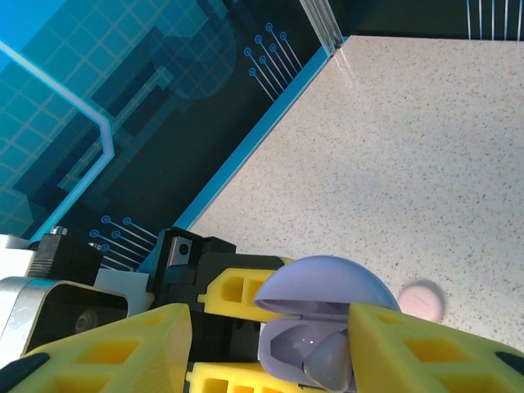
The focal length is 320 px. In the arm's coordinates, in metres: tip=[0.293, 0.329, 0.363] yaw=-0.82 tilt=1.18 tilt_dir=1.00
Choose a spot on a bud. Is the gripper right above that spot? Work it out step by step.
Bud: pixel (327, 364)
Where the gripper would land: (283, 326)
Gap right in the picture ~ 0.012 m
Gap up in the picture ~ -0.012 m
Picture right, in the arm's axes = (cos(yaw), sin(yaw)) = (cos(-0.82), sin(-0.82)) = (0.682, -0.731)
Picture up, in the arm's axes = (-sin(yaw), cos(yaw)) = (0.731, 0.682)
Move = gap right * picture right + gap up * picture up = 0.012 * (0.682, -0.731) + (-0.012) * (0.731, 0.682) = (-0.001, -0.017) m
Goal = tip + move = (0.293, 0.329) + (-0.001, -0.017) = (0.292, 0.312) m
Length of the move = sqrt((-0.001)**2 + (-0.017)**2) = 0.017 m
Lined up (within 0.02 m)? 0.017 < 0.02, so yes
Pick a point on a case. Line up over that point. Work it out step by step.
Case: pixel (323, 327)
Where the gripper would land: (283, 326)
Gap right in the picture ~ 0.011 m
Gap up in the picture ~ -0.001 m
Picture right, in the arm's axes = (cos(yaw), sin(yaw)) = (cos(-0.82), sin(-0.82)) = (0.682, -0.731)
Picture up, in the arm's axes = (-sin(yaw), cos(yaw)) = (0.731, 0.682)
Move = gap right * picture right + gap up * picture up = 0.011 * (0.682, -0.731) + (-0.001) * (0.731, 0.682) = (0.007, -0.009) m
Goal = tip + move = (0.293, 0.329) + (0.007, -0.009) = (0.300, 0.320) m
Length of the move = sqrt(0.007**2 + (-0.009)**2) = 0.011 m
Already lined up (within 0.02 m)? 0.011 < 0.02, so yes
